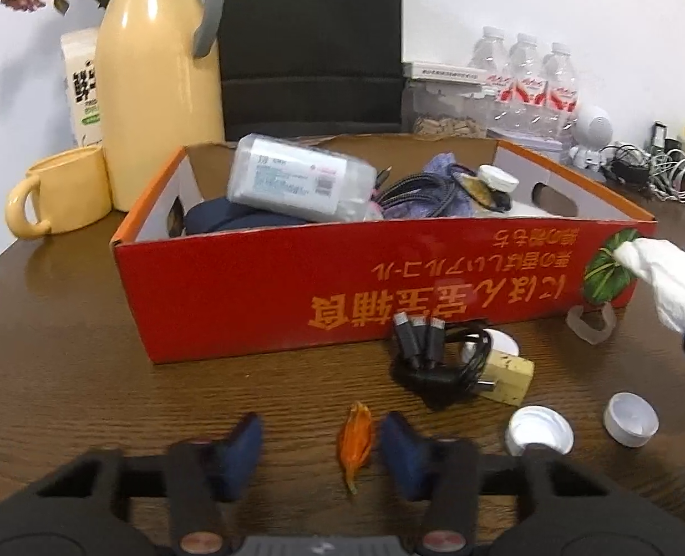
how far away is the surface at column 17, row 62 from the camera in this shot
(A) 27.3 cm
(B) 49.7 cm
(B) 49.7 cm
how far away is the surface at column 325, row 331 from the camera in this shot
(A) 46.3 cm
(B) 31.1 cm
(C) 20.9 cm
(C) 20.9 cm
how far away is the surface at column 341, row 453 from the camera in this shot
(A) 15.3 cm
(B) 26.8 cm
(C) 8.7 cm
(A) 15.3 cm
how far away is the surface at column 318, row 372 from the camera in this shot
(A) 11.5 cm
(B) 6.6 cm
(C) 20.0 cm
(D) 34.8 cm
(C) 20.0 cm
